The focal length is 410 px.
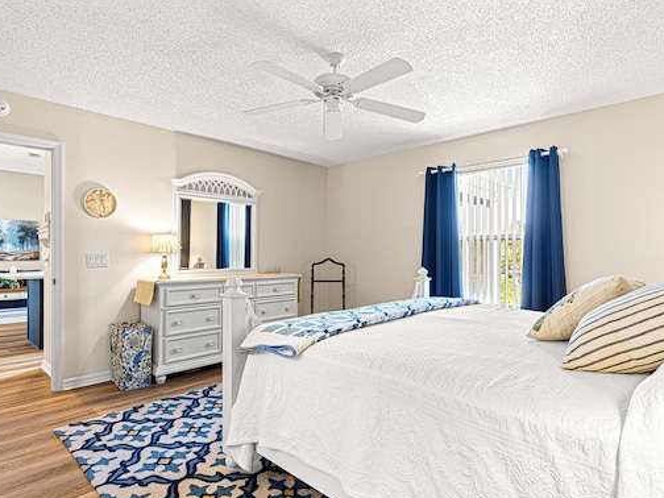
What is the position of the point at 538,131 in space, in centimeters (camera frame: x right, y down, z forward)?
(185, -107, 373)

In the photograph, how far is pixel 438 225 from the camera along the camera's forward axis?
435 cm

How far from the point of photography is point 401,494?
1.40 metres

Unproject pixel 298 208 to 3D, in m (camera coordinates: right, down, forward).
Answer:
(-0.44, -0.52, 5.25)

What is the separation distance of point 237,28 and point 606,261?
10.6ft

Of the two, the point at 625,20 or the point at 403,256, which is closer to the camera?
the point at 625,20

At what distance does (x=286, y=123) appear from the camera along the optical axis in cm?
380

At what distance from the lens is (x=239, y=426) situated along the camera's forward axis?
1950 millimetres

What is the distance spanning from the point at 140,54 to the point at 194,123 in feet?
4.33

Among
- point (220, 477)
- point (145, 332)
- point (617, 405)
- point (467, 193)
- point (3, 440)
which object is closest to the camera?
point (617, 405)

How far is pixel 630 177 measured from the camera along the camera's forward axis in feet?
10.7

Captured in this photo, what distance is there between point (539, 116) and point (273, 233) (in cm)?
302

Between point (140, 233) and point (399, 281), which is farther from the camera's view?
point (399, 281)

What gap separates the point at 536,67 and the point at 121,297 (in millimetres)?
3776

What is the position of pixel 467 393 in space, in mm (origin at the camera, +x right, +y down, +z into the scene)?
(426, 457, 1311)

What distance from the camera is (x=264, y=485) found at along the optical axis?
6.55ft

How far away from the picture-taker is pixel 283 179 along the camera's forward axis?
5.08 m

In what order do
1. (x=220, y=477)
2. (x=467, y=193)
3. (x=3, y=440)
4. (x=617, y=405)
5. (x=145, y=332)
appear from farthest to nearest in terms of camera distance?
(x=467, y=193)
(x=145, y=332)
(x=3, y=440)
(x=220, y=477)
(x=617, y=405)

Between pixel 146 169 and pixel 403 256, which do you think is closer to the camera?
pixel 146 169

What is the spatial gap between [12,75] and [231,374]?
8.51 ft

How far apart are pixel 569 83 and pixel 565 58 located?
1.45 ft

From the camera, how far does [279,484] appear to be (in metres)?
2.01

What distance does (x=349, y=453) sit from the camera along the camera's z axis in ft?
5.04
